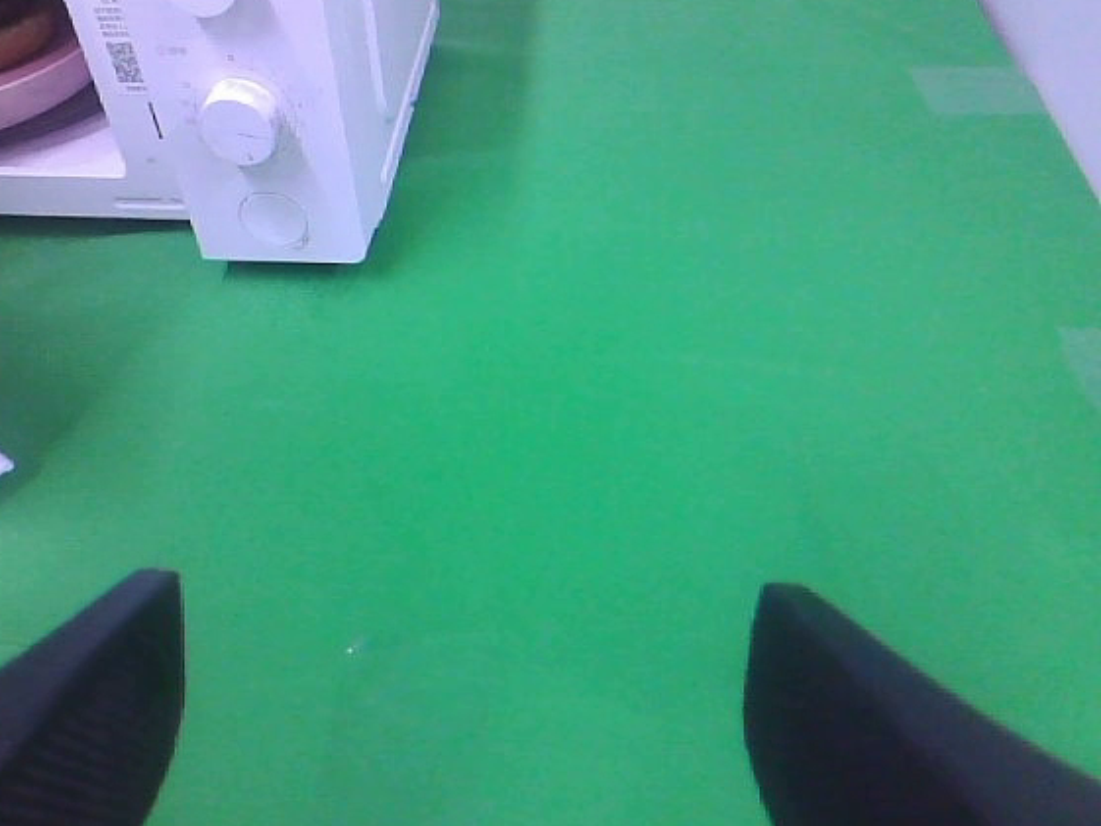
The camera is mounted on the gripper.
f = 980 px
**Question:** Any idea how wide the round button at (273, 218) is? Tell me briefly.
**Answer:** Probably around 0.034 meters.

